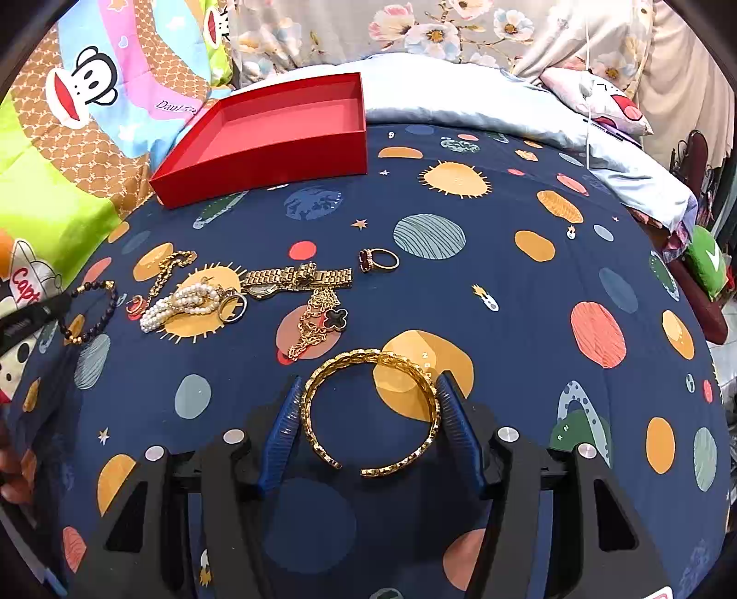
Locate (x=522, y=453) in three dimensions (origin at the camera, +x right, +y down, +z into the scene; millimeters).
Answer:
(41, 39, 63)

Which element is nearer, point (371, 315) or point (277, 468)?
point (277, 468)

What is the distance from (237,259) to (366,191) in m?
0.121

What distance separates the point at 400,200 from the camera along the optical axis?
0.219 meters

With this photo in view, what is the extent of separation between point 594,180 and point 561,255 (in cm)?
25.9

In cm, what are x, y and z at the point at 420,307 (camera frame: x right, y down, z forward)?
(2.7, -0.2, 15.3)

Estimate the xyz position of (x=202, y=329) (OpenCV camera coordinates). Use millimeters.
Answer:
(-100, 12, 149)

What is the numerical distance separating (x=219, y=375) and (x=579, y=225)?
300 mm

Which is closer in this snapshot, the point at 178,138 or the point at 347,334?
the point at 347,334

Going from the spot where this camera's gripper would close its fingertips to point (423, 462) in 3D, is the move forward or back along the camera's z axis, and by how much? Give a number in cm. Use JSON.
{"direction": "back", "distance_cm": 2.5}

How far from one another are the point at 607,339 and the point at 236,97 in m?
0.553

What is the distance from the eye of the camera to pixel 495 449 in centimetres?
6.8

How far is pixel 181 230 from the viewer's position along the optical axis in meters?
0.222

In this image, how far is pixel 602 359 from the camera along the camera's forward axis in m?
0.123

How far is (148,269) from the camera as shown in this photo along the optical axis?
0.622ft

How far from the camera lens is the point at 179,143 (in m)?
0.257

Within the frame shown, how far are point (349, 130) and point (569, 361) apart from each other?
0.341 meters

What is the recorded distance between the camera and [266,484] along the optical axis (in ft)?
0.197

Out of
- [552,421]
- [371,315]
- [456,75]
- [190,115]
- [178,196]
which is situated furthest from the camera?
[456,75]

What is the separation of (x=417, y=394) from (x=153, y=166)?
20.27 inches

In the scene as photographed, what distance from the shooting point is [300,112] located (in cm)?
34.9

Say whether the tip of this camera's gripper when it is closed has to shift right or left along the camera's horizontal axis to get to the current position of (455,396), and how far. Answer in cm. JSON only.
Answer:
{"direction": "right", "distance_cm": 2.9}

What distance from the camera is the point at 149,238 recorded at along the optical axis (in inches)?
8.74

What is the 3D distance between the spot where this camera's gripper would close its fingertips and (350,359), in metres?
0.017

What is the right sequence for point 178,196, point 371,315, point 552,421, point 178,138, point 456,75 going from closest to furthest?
point 552,421, point 371,315, point 178,196, point 178,138, point 456,75

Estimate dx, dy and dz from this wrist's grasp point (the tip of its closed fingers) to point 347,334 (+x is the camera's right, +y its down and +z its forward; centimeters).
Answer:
(-1.3, -2.4, 1.5)

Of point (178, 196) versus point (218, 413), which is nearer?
point (218, 413)
